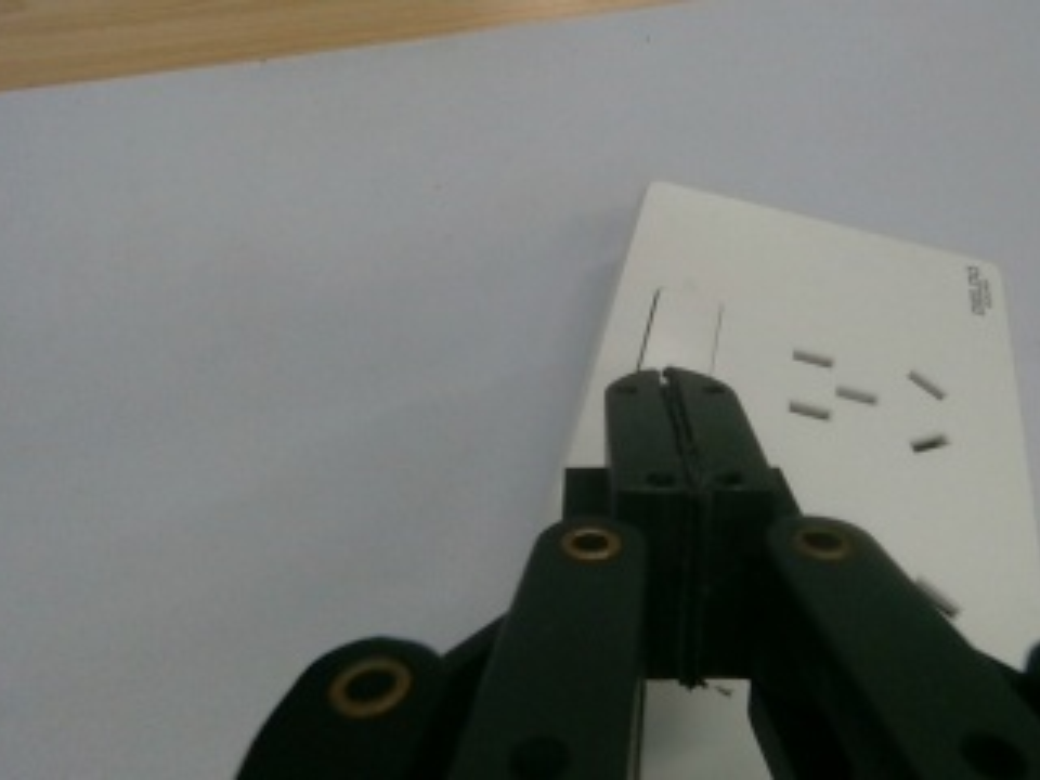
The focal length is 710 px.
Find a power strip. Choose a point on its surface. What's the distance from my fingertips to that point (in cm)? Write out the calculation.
Where the fingertips would meet: pixel (656, 430), depth ≈ 11.2 cm
Power strip: pixel (843, 320), depth ≈ 14.6 cm
Forward = object depth - fingertip depth = 14.6 - 11.2 = 3.4 cm
Right of the fingertips ≈ 4.2 cm
Down from the fingertips ≈ -2.1 cm
Total distance = √(forward² + right² + down²) = √(3.4² + 4.2² + (-2.1)²) = 5.8 cm
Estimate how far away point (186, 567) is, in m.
0.128
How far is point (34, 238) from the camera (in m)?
0.165
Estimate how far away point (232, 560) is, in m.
0.129
